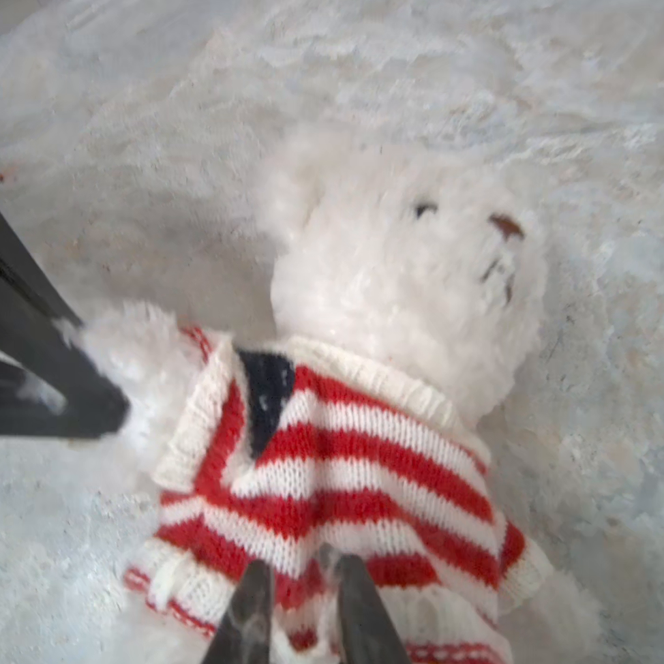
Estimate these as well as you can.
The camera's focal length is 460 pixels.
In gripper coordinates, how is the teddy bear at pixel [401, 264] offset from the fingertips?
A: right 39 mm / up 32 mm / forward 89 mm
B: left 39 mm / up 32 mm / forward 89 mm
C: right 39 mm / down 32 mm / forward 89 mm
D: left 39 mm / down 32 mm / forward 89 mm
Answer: A
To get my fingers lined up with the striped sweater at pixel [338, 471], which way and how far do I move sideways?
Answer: Right 14 mm.
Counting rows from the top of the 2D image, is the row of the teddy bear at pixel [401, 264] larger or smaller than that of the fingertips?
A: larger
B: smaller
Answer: B
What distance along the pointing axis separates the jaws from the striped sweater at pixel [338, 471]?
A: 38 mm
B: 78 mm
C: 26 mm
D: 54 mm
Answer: A
